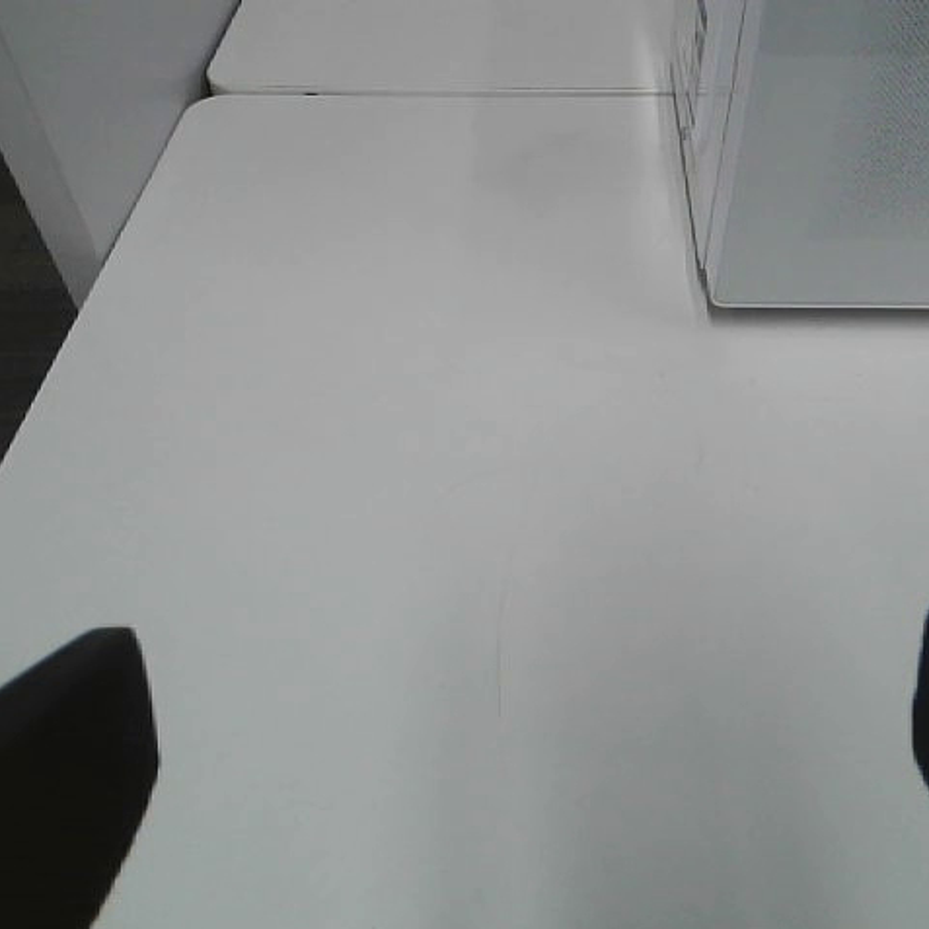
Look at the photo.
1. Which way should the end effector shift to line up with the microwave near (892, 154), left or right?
right
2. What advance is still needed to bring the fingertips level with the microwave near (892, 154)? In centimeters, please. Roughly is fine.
37
